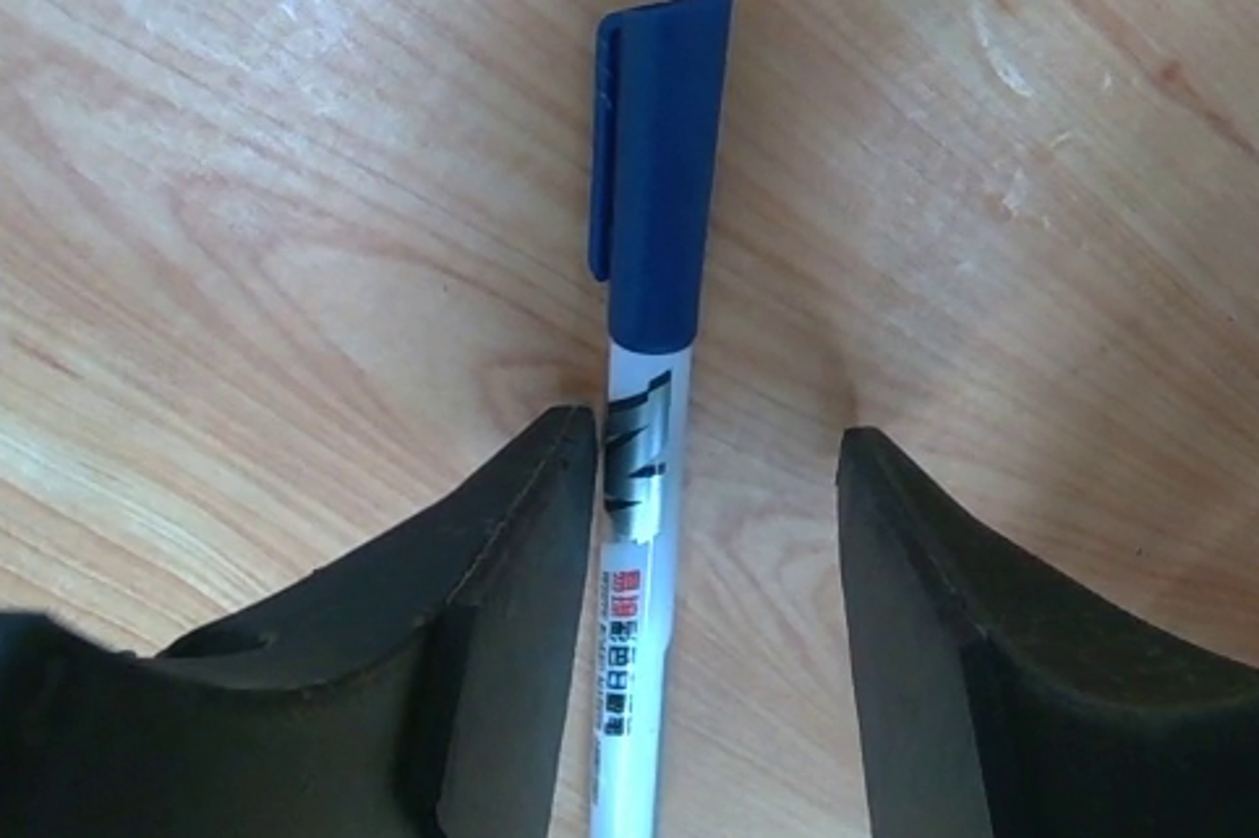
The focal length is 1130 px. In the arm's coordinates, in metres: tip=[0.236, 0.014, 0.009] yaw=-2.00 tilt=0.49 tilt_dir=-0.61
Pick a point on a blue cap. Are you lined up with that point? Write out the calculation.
Blue cap: at (659, 43)
Spot straight below the gripper: (707, 433)
Offset right in the image ~ -0.007 m
Offset up in the image ~ 0.053 m
Image right, in the arm's axes = (cos(yaw), sin(yaw)) = (cos(-2.00), sin(-2.00)) = (-0.416, -0.909)
Image up, in the arm's axes = (-sin(yaw), cos(yaw)) = (0.909, -0.416)
Move = offset right * image right + offset up * image up = -0.007 * (-0.416, -0.909) + 0.053 * (0.909, -0.416) = (0.051, -0.016) m
New position = tip + move = (0.236, 0.014) + (0.051, -0.016) = (0.287, -0.002) m
Length of the move = sqrt(0.051**2 + (-0.016)**2) = 0.053 m
Lined up (within 0.02 m)? 0.053 >= 0.02, so no
